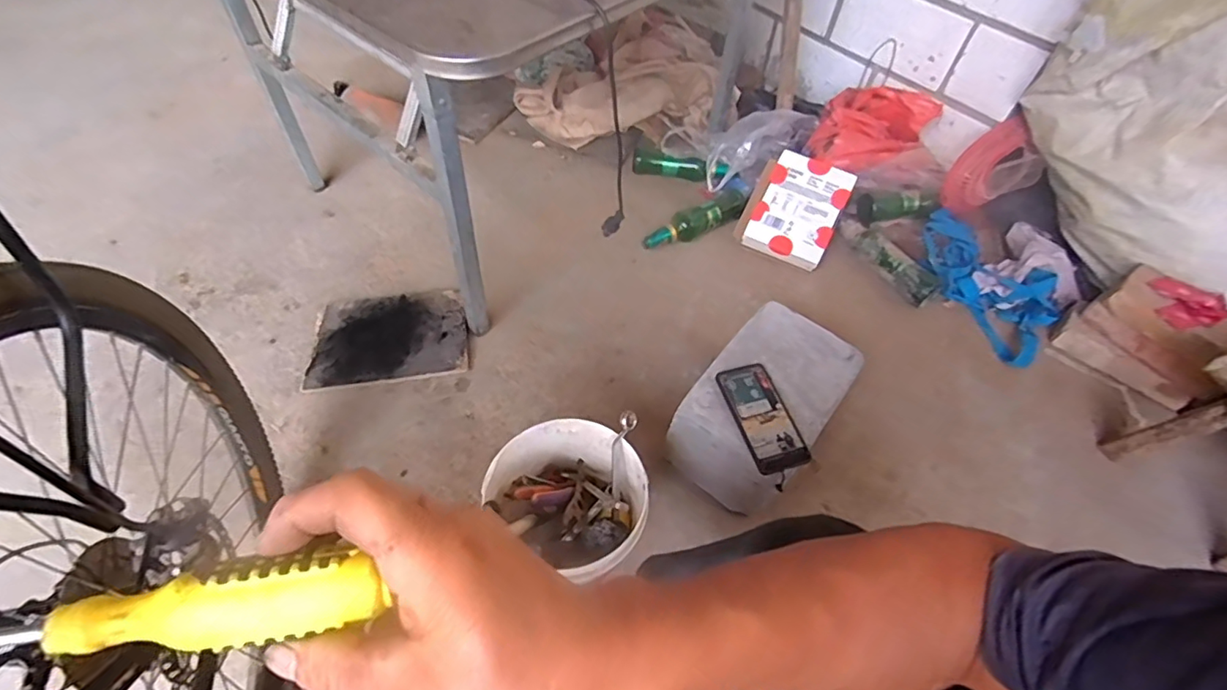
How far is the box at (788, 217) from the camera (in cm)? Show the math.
Opposite edges: (817, 160), (773, 257)
Actual size across the view ≈ 24.0 cm
Apparent size = √((817 - 773)² + (257 - 160)²) = 107 px
Focal length ≈ 550 px
Distance from the camera = focal length × actual size / apparent size = 550 × 24.0 / 107 = 123.4 cm
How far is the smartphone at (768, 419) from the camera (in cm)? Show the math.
Opposite edges: (738, 366), (790, 469)
Actual size across the view ≈ 16.2 cm
Apparent size = √((790 - 738)² + (469 - 366)²) = 115 px
Distance from the camera = focal length × actual size / apparent size = 550 × 16.2 / 115 = 77.5 cm
